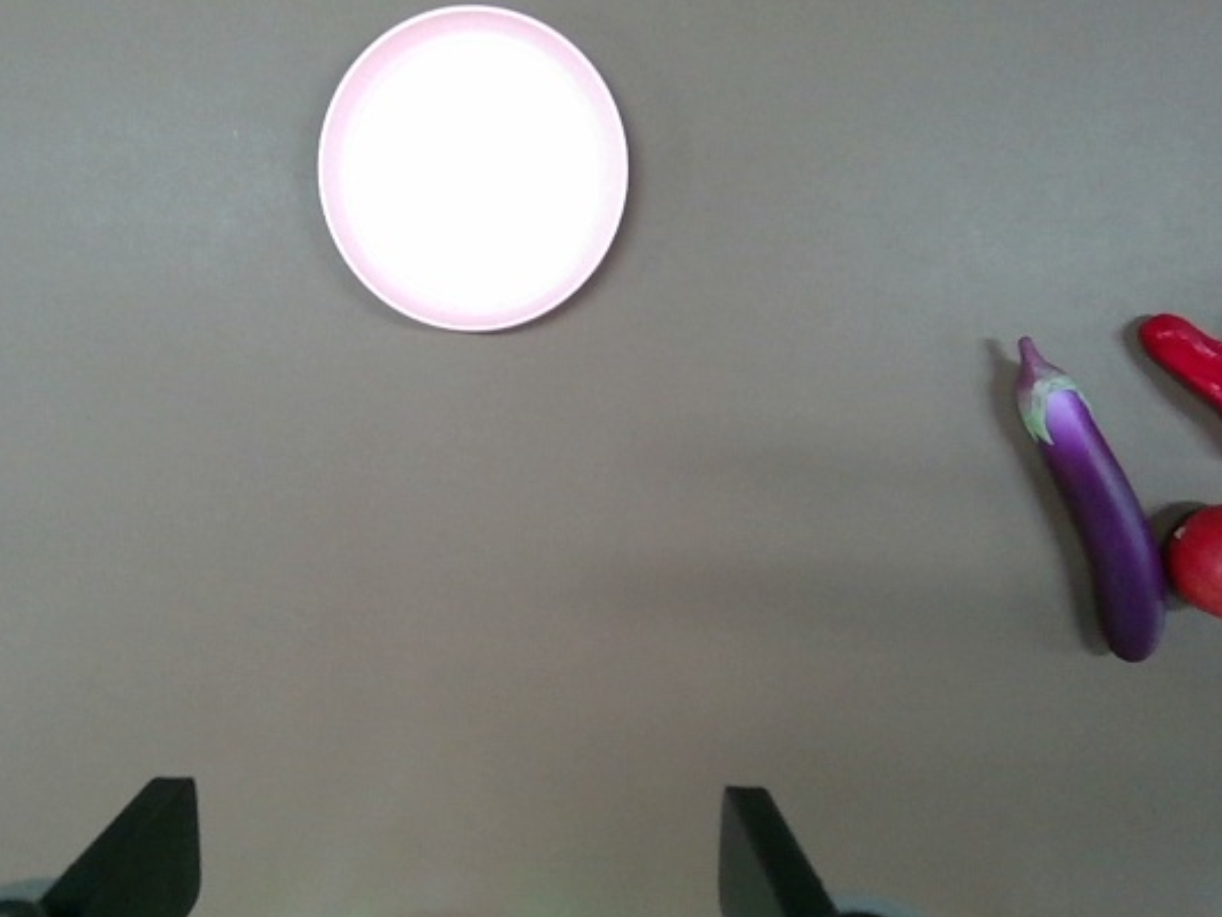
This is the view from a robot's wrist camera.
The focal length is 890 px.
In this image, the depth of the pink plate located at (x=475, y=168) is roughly 58.2 cm.
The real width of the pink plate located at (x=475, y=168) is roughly 19.9 cm.
